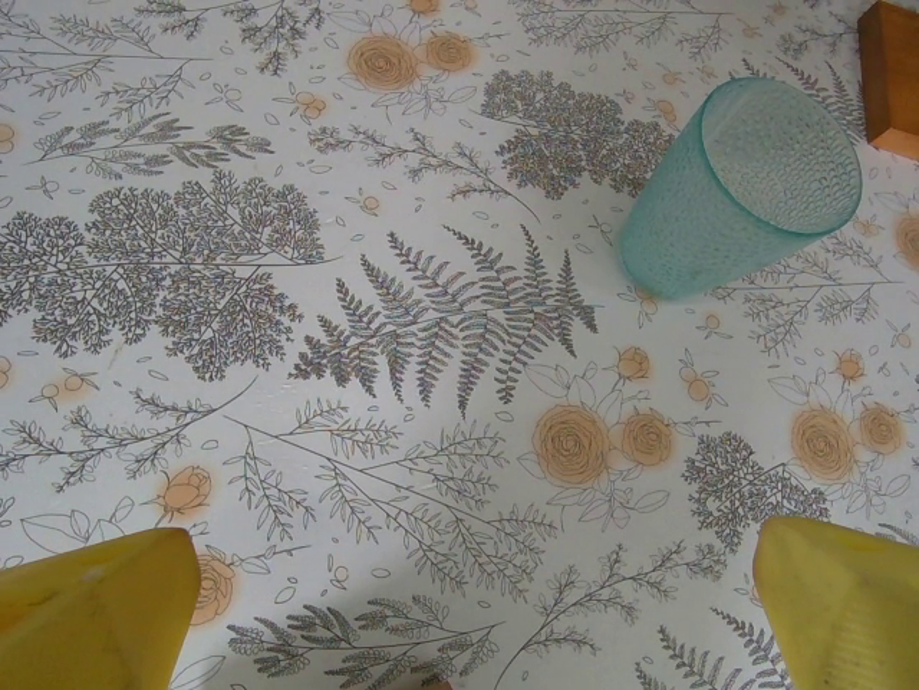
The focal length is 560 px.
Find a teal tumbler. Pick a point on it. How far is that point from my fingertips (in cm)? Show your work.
Where the fingertips would meet: pixel (475, 550), depth ≈ 9.4 cm
Teal tumbler: pixel (757, 180), depth ≈ 27.1 cm
Ahead = object depth - fingertip depth = 27.1 - 9.4 = 17.7 cm
Right of the fingertips ≈ 14.1 cm
Down from the fingertips ≈ -11.5 cm
Distance = √(ahead² + right² + down²) = √(17.7² + 14.1² + (-11.5)²) = 25.4 cm
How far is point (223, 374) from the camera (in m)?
0.251
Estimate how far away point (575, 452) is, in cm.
27.4
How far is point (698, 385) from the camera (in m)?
0.300
